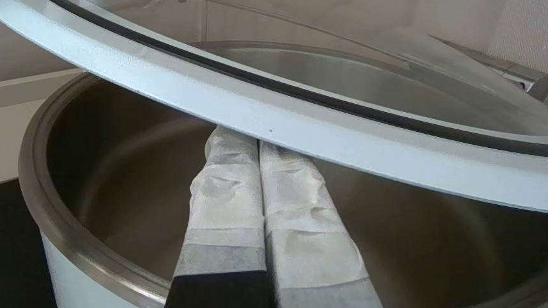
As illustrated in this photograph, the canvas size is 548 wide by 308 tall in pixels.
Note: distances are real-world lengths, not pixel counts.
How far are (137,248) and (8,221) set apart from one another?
0.12 meters

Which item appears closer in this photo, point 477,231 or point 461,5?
point 477,231

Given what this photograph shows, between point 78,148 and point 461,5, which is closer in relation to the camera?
point 78,148

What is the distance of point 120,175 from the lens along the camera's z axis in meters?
0.34

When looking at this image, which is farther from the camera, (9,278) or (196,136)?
(196,136)

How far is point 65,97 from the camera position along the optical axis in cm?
26.9

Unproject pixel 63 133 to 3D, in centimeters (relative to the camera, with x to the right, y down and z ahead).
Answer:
(-14.1, -1.4, 26.2)

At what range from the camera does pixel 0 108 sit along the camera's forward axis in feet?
1.51

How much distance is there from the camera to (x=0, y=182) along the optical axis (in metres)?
0.35

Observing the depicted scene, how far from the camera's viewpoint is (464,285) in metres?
0.27

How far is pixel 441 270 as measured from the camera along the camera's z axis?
29.5cm

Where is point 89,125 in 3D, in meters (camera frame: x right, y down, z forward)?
(-0.143, -0.022, 0.304)

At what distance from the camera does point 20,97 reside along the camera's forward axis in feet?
1.55

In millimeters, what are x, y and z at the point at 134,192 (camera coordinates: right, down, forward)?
(-119, 33, 341)

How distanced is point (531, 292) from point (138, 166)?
0.947ft

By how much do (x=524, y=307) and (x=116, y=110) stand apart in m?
0.30

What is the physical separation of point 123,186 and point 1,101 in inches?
10.00

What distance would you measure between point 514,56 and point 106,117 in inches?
13.43

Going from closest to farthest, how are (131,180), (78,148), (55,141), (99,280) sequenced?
(99,280)
(55,141)
(78,148)
(131,180)

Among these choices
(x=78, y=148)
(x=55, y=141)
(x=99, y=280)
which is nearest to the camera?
(x=99, y=280)

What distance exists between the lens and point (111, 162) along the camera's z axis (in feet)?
1.11

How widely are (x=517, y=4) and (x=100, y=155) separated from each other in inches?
14.21

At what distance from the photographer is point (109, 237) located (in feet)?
0.96
